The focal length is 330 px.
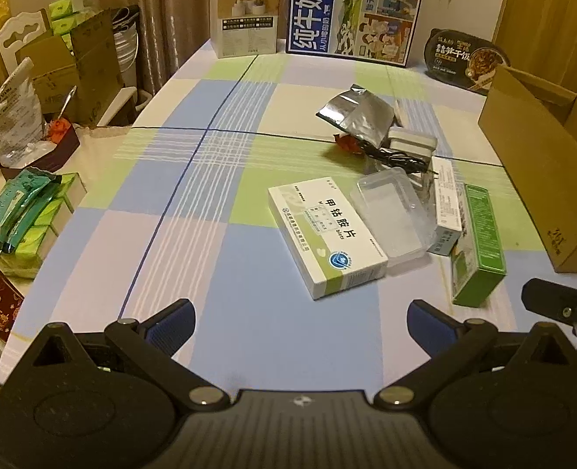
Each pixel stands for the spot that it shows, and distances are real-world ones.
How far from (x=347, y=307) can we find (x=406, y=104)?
0.422 metres

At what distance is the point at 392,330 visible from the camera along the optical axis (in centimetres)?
25.4

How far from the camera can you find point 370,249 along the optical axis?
278mm

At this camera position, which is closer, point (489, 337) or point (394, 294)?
point (489, 337)

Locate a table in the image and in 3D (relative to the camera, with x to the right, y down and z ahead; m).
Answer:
(204,225), at (-0.085, -0.009, 0.322)

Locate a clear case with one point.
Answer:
[389, 216]

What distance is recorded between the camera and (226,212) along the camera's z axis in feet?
1.105

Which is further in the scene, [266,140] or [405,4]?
[405,4]

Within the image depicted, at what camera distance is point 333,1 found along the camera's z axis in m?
0.542

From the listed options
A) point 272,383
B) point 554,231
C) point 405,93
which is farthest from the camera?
point 405,93

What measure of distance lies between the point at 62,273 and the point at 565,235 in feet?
1.807

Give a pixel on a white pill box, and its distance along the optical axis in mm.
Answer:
(328, 236), 286 mm

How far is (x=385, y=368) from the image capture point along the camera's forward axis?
23.2 centimetres

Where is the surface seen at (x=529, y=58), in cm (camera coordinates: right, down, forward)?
(68.5, -50.0, 63.7)

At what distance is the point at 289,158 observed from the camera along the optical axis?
0.403 m

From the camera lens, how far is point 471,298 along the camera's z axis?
0.258m

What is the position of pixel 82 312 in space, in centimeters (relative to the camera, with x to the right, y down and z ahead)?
(-18.6, 7.1, 24.5)

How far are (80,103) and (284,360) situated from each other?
44.70 inches

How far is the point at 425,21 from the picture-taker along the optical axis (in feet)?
3.525

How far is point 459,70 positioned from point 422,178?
44.9cm
